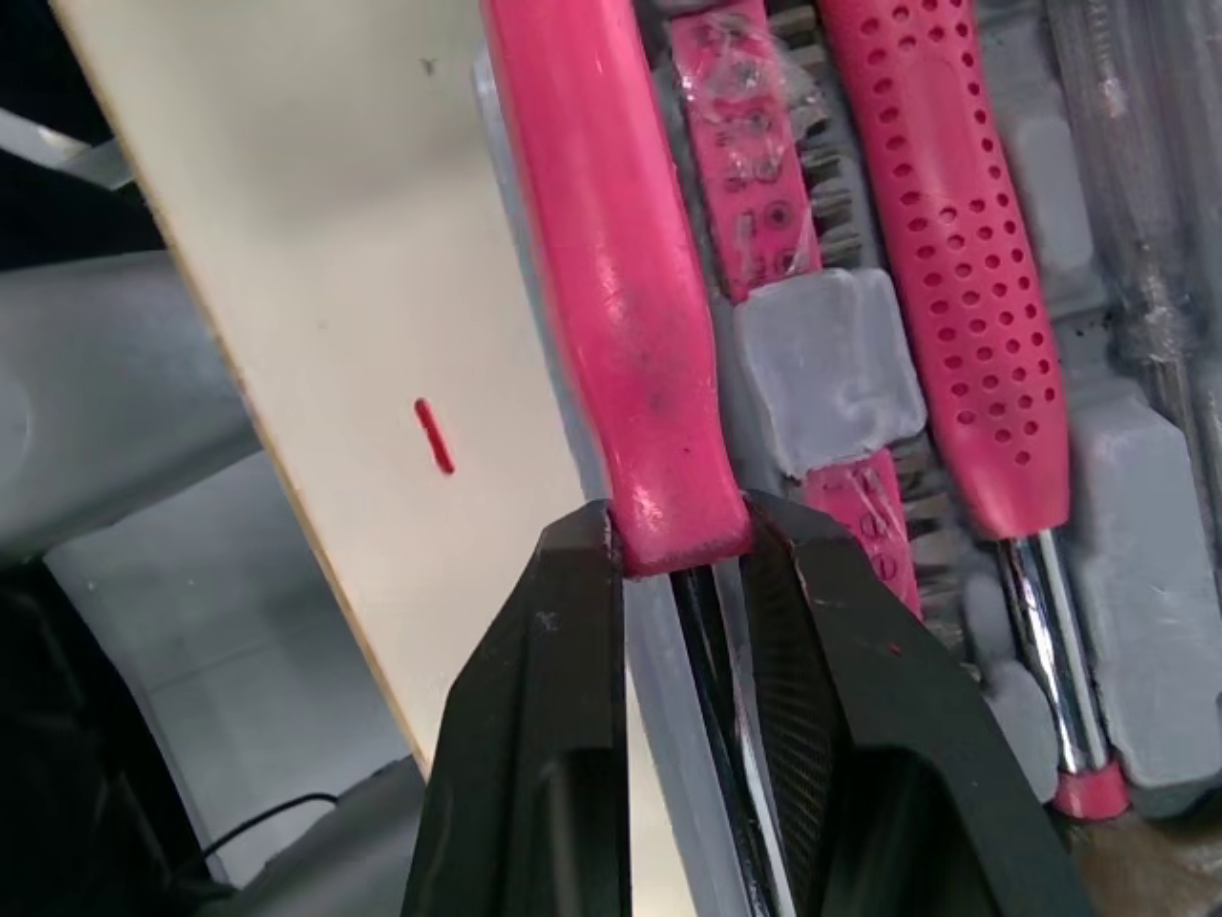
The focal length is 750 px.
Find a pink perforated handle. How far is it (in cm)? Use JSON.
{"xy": [909, 52], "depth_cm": 11.6}
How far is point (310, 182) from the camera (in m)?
0.15
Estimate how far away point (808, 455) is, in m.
0.12
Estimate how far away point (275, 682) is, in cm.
79.3
